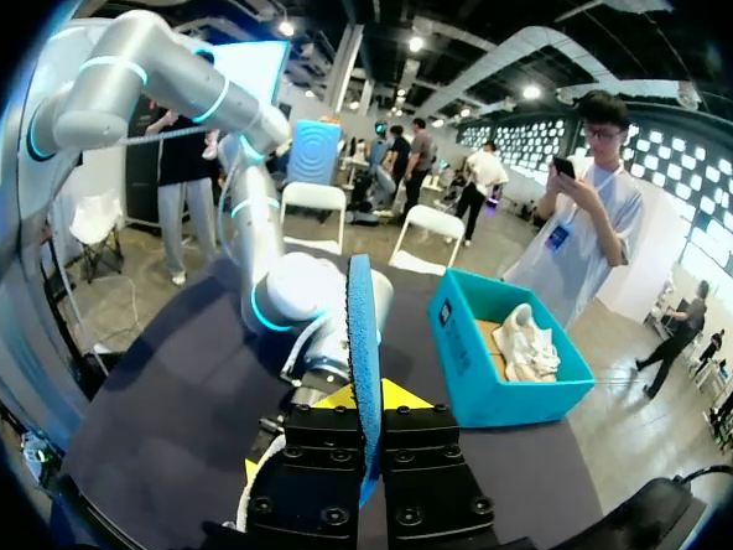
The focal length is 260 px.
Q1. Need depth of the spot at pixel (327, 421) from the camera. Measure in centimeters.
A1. That's 7.8 centimeters.

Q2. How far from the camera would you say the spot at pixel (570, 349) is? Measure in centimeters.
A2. About 45.1 centimeters from the camera.

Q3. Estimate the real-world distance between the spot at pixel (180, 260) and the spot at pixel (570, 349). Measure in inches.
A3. ~89.8 inches

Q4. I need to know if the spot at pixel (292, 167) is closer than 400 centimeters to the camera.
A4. yes

